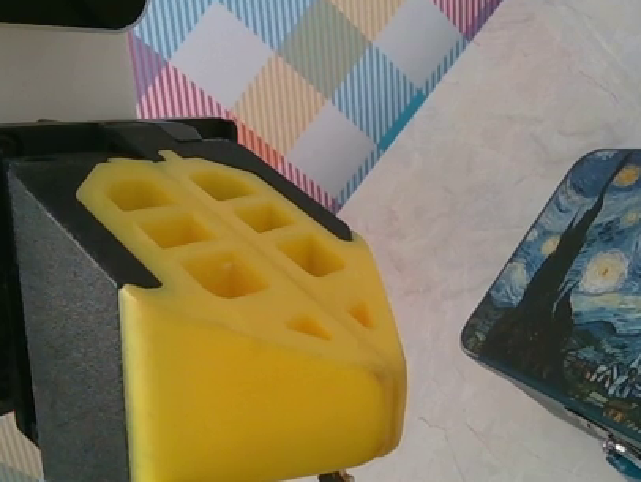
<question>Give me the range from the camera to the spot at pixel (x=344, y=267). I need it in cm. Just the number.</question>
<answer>10.4</answer>
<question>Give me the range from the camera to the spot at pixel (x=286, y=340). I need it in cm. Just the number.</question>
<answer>8.3</answer>
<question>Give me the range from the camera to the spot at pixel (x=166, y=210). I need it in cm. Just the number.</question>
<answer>10.0</answer>
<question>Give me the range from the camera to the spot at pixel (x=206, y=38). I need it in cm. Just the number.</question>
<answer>71.5</answer>
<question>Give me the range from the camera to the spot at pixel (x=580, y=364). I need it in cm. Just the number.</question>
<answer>26.1</answer>
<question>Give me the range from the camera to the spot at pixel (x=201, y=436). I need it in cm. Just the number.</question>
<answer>8.3</answer>
